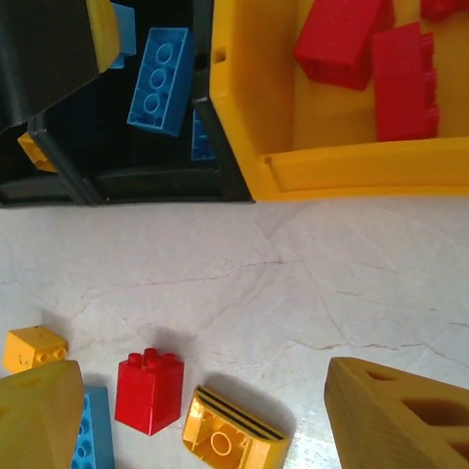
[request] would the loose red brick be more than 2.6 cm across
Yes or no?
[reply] yes
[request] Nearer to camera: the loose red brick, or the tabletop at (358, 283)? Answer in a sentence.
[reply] The nearer to the camera, of the loose red brick and the tabletop, is the tabletop.
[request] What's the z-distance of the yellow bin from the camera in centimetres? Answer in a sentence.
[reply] The image puts the yellow bin at a depth of 16.1 cm.
